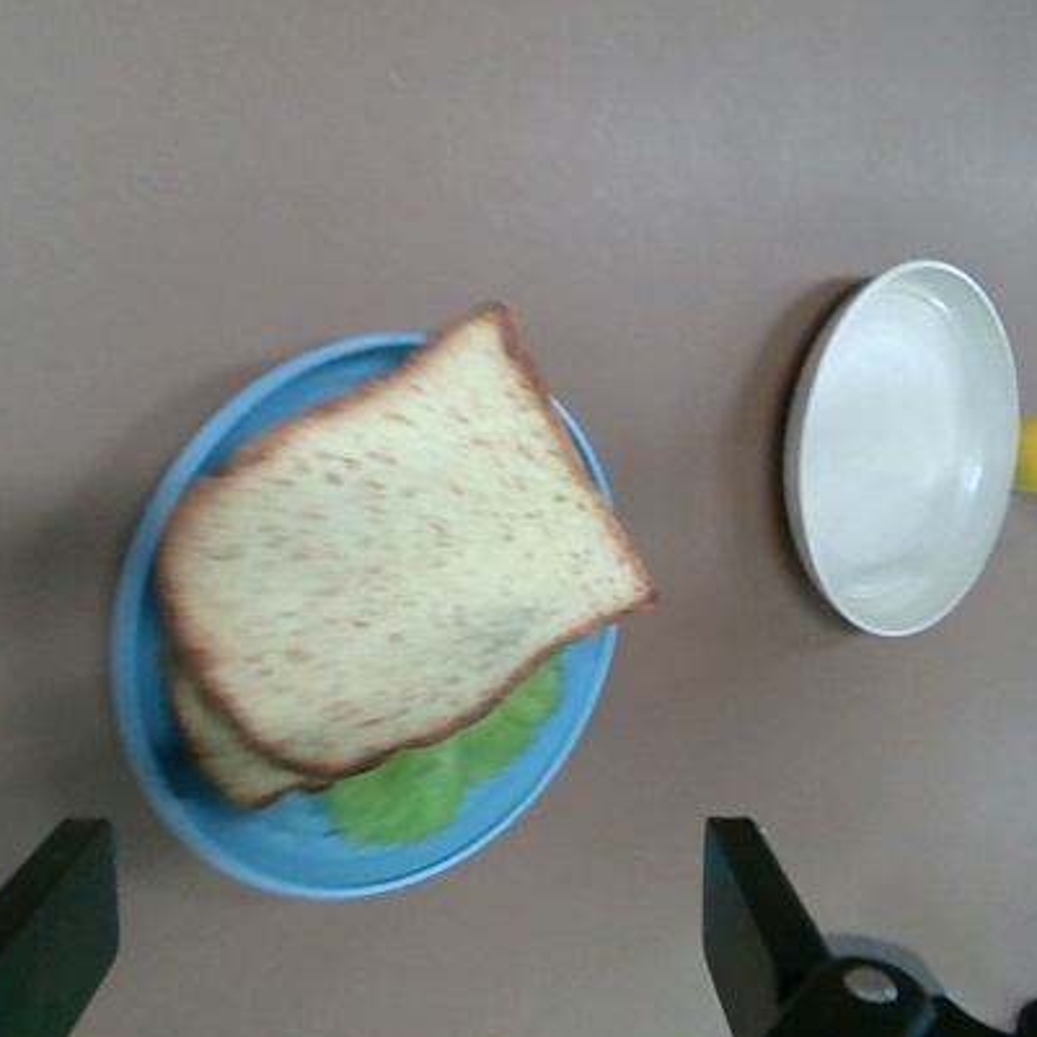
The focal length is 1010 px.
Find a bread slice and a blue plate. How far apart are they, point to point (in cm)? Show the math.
Bread slice: pixel (402, 546), depth ≈ 32.6 cm
Blue plate: pixel (280, 849), depth ≈ 34.9 cm
Difference across the image ≈ 11.7 cm
Depth difference = 34.9 − 32.6 = 2.3 cm
Total distance = √(difference across the image² + depth difference²) = √(11.7² + 2.3²) = 11.9 cm
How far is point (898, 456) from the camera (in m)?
0.554
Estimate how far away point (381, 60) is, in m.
0.352
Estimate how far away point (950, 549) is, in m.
0.580
